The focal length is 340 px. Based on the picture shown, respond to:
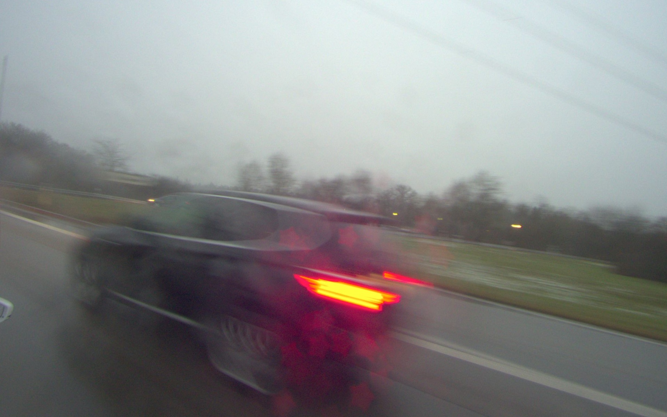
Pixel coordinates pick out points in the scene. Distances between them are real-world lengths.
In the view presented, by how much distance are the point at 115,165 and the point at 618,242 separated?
5821cm

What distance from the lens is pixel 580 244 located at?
58.6m

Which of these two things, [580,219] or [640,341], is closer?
[640,341]

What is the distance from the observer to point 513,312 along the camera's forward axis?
27.0 ft

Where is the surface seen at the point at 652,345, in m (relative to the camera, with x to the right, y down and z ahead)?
(6.26, 2.42, 6.77)

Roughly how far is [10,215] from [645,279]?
44.2 metres

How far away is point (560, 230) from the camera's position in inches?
2127

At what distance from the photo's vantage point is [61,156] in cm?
1296

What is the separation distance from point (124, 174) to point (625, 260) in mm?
42298

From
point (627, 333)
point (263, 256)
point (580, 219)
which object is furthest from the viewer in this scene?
point (580, 219)

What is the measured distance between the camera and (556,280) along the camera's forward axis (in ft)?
82.3

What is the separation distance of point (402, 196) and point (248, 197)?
81.9 ft

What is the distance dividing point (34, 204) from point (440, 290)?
770 inches

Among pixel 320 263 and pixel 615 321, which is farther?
pixel 615 321

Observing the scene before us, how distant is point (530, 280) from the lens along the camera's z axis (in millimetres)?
24967

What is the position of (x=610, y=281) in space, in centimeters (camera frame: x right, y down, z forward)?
(2070, 460, 2580)

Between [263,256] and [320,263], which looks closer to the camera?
[320,263]

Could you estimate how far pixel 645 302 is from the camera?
22.3 meters

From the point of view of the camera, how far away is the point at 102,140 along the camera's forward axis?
13.5 meters

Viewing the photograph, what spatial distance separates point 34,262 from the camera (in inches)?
248

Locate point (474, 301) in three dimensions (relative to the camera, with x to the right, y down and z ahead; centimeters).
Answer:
(375, 216, 924)

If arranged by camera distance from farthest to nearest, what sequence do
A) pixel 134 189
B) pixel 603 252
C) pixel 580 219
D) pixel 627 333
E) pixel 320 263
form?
1. pixel 580 219
2. pixel 603 252
3. pixel 134 189
4. pixel 627 333
5. pixel 320 263

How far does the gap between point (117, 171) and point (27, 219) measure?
3348 millimetres
